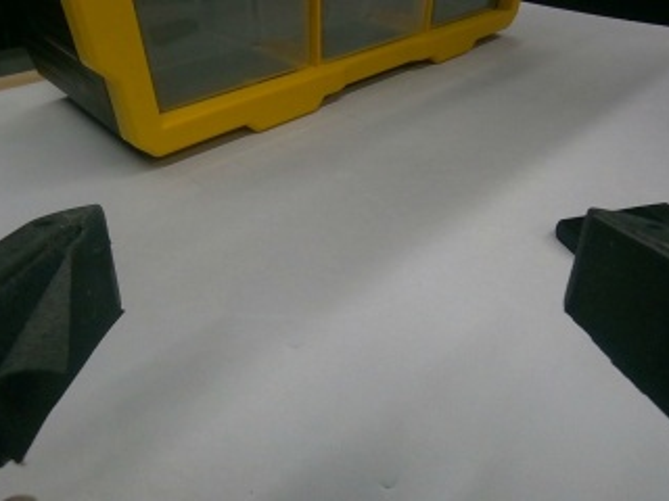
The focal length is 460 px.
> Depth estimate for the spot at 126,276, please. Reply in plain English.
Estimated at 18.6 centimeters.
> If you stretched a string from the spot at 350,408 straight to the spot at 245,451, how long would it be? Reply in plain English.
roughly 3.5 centimeters
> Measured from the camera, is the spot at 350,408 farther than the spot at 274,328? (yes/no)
No.
